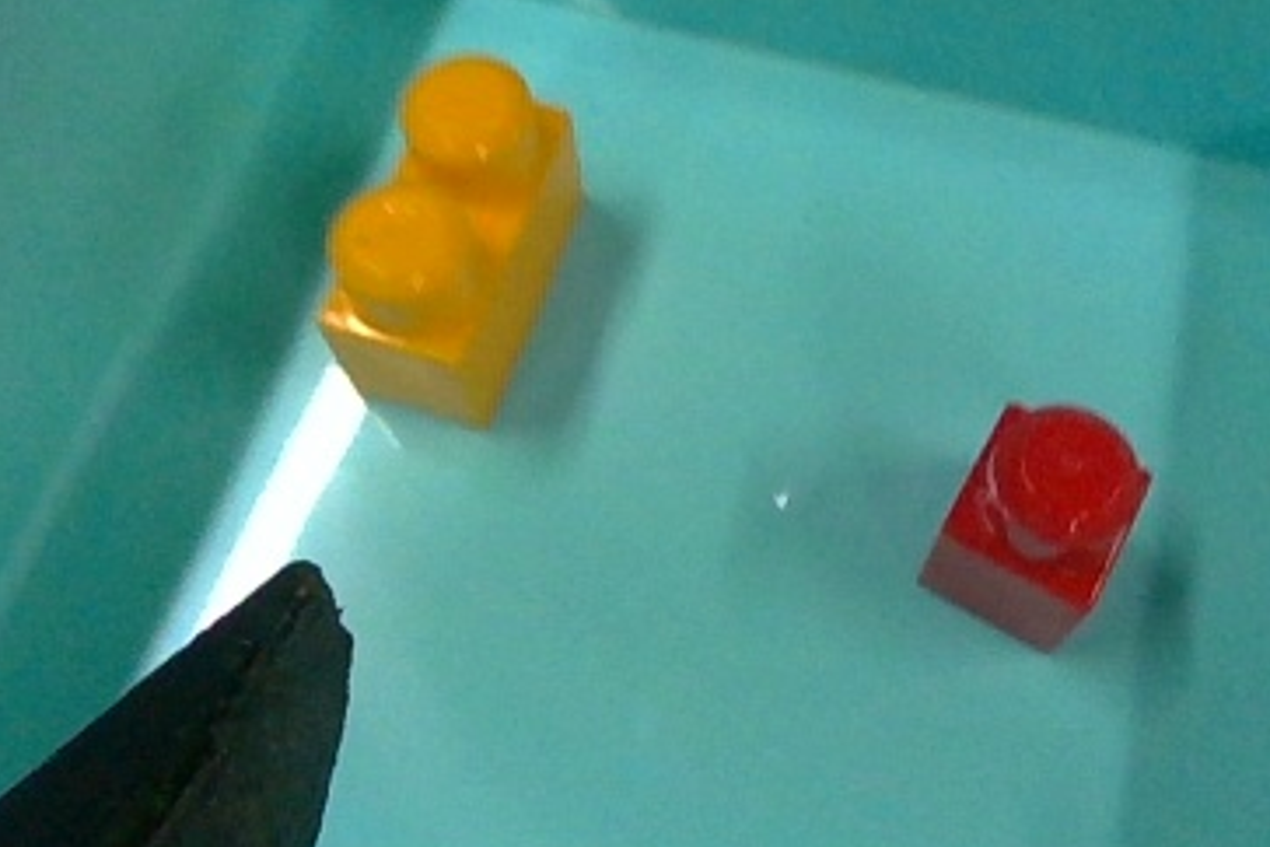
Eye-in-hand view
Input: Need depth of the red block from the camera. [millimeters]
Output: ~244 mm
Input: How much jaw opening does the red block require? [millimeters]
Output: ~31 mm
